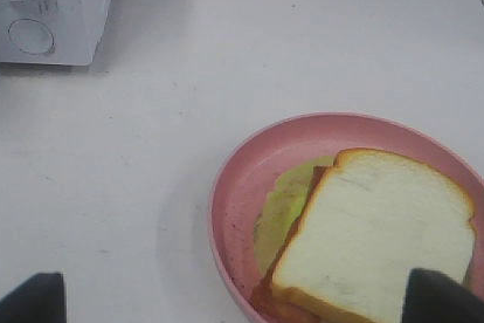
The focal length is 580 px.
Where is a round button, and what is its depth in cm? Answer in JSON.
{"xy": [30, 36], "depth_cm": 48.6}
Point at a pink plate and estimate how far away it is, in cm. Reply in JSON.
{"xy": [294, 142], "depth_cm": 46.1}
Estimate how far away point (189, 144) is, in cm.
47.8
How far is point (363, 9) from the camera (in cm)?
61.6
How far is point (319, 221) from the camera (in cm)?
37.4
